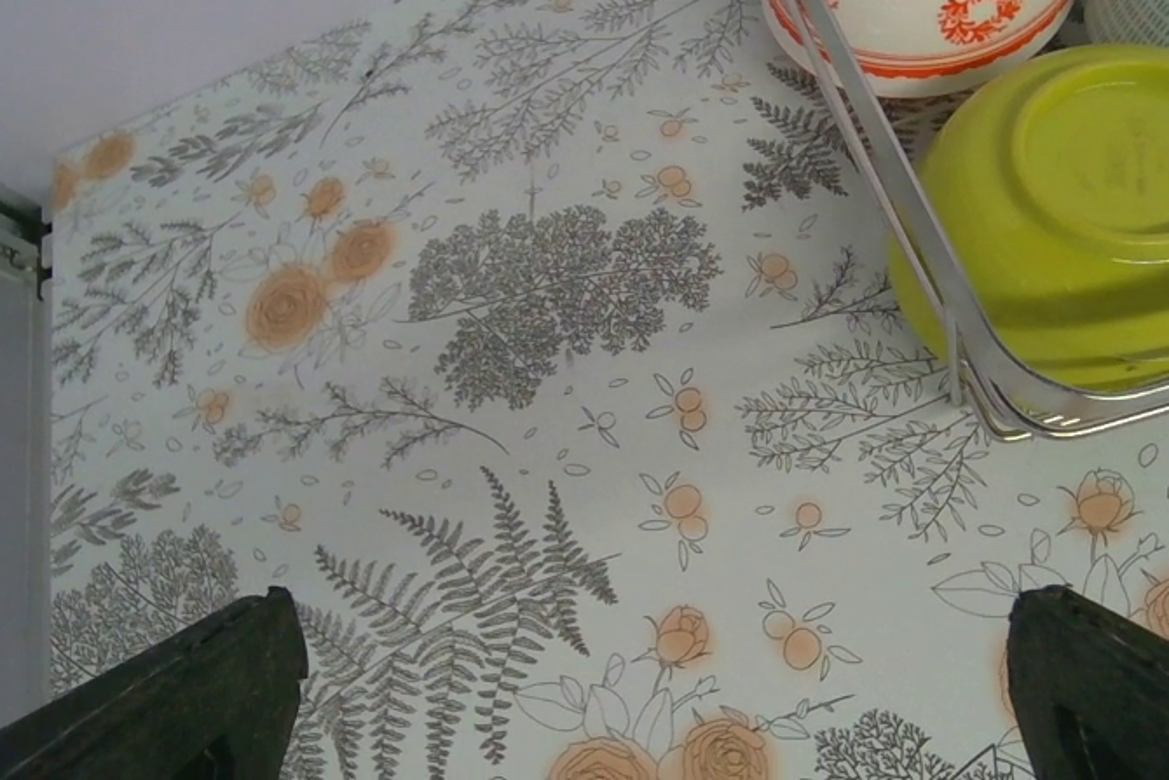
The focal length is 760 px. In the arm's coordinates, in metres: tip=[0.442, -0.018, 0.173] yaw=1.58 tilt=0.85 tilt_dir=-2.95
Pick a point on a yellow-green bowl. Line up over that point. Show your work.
Yellow-green bowl: at (1124, 187)
Going straight down, the gripper lands at: (754, 656)
Error right in the image ≈ 0.107 m
Error up in the image ≈ 0.109 m
Image right, in the arm's axes = (cos(yaw), sin(yaw)) = (cos(1.58), sin(1.58)) = (-0.009, 1.000)
Image up, in the arm's axes = (-sin(yaw), cos(yaw)) = (-1.000, -0.009)
Move = error right · image right + error up · image up = 0.107 · (-0.009, 1.000) + 0.109 · (-1.000, -0.009) = (-0.110, 0.106) m
Target = tip + move = (0.442, -0.018) + (-0.110, 0.106) = (0.332, 0.088) m
Length of the move = √((-0.110)² + 0.106²) = 0.153 m
Lined up before the move (within 0.02 m)? 0.153 ≥ 0.02, so no
